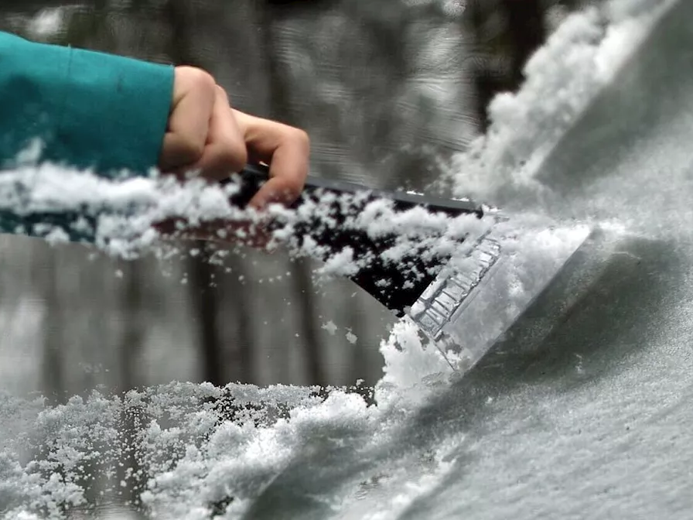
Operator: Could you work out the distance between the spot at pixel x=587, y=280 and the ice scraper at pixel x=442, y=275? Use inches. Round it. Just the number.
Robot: 3
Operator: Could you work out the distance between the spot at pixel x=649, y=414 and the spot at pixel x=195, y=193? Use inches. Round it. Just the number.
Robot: 10
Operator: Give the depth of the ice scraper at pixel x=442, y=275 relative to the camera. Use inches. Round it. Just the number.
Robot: 25
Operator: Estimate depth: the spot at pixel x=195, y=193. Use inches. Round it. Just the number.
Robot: 24
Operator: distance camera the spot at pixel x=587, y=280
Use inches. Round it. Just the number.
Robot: 26
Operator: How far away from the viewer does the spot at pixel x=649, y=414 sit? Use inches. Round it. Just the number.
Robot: 26
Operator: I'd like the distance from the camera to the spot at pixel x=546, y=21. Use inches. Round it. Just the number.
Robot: 27
